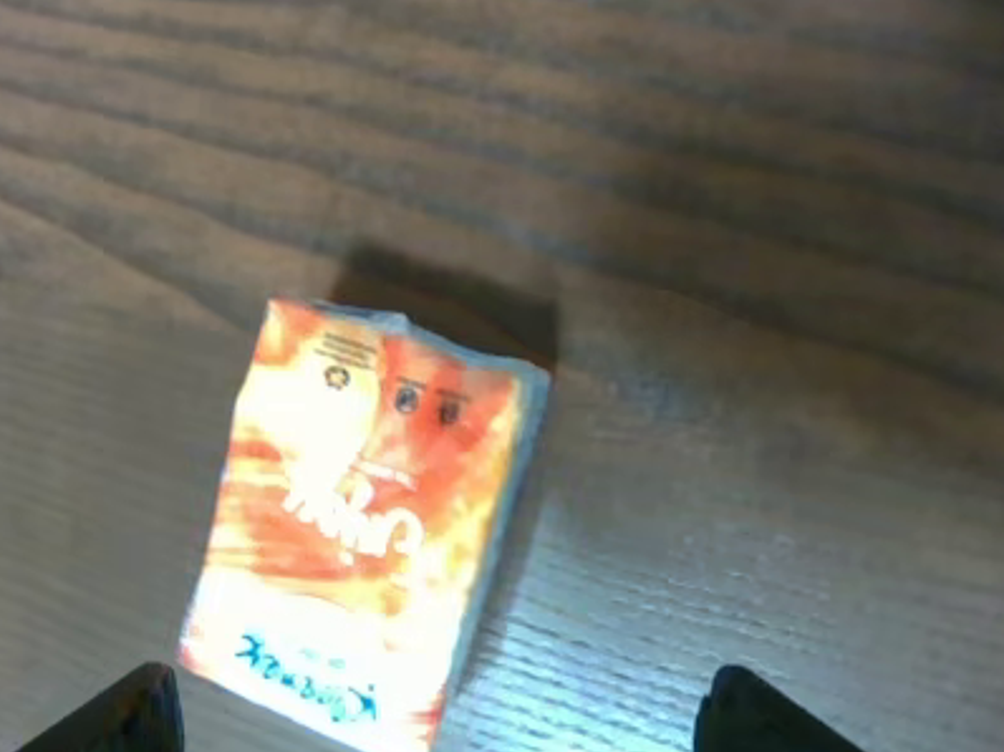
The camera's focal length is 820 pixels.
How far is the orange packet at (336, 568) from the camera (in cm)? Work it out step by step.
Real size ≈ 7.3 cm
Endpoints: (288, 715), (417, 329)
Size in pixels = √((417 - 288)² + (715 - 329)²) = 407 px
Depth = focal length · real size / size in pixels = 820 · 7.3 / 407 = 14.7 cm
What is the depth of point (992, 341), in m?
0.14
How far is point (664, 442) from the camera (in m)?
0.15
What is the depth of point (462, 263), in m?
0.16
